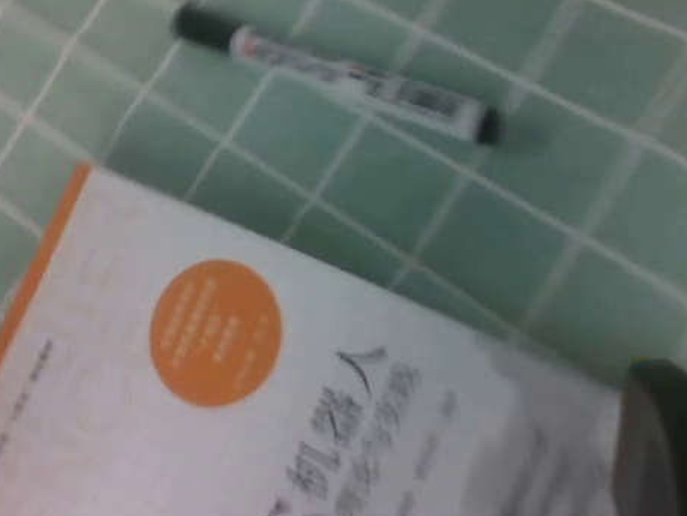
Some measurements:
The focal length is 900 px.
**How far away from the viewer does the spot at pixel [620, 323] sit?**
About 12.2 inches

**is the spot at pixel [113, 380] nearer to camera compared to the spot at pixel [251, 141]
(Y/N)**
Y

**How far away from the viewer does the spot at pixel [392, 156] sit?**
About 13.7 inches

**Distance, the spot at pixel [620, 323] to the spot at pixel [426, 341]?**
About 2.8 inches

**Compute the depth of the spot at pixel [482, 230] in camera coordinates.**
About 13.0 inches

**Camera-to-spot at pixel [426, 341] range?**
About 11.3 inches

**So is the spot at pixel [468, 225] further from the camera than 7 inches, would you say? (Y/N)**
Y

